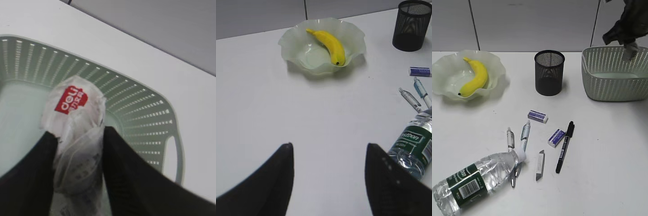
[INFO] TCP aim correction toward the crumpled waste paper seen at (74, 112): Left: 0.003 m; up: 0.022 m
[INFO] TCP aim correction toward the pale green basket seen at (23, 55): Left: 0.054 m; up: 0.022 m
